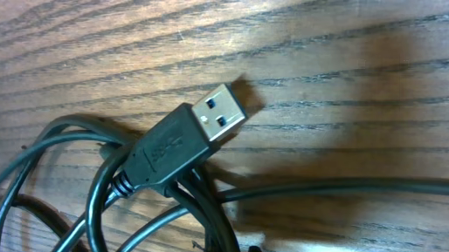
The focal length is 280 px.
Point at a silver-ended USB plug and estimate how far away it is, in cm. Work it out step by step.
Pixel: (219, 112)
Endpoints: (206, 95), (231, 132)
Size in the image = √((231 - 206)² + (132 - 95)²) = 45 px
Actual size ≈ 1.2 cm
Depth = focal length × actual size / size in the image = 280 × 1.2 / 45 = 7.5 cm
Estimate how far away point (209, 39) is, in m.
0.09
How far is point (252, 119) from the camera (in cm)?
9.2
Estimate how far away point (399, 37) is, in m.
0.07
